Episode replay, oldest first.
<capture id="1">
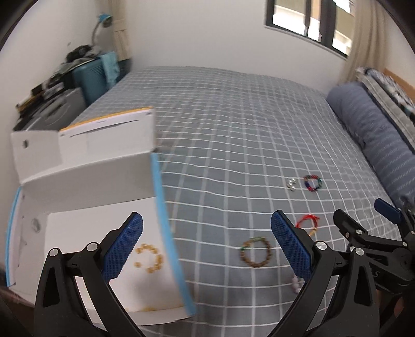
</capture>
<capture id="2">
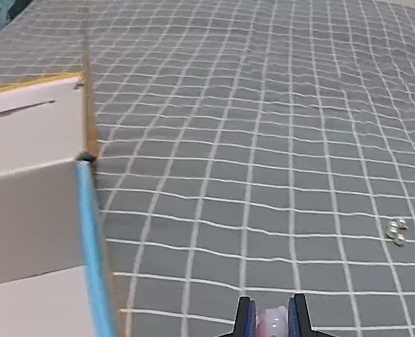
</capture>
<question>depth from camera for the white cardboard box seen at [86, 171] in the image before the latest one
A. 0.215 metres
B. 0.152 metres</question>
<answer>A</answer>
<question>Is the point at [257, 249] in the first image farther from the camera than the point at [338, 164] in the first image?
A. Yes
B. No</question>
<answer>B</answer>
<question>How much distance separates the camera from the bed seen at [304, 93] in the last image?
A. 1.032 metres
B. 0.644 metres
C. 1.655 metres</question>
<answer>B</answer>
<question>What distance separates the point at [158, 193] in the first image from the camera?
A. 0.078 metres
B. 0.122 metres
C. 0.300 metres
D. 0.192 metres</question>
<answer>D</answer>
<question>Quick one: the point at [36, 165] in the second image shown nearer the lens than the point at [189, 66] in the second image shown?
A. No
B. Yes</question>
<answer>B</answer>
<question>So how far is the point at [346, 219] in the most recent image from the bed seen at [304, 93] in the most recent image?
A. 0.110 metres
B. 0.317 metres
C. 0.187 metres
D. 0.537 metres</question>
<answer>B</answer>
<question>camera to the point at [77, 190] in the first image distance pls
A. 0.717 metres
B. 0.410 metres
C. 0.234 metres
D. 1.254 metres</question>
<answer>C</answer>
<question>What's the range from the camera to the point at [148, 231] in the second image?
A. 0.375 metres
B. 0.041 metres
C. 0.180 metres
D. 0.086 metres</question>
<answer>A</answer>
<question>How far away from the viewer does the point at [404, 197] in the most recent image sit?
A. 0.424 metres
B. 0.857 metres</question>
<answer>A</answer>
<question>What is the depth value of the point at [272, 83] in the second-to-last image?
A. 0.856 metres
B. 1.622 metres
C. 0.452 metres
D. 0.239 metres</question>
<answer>A</answer>
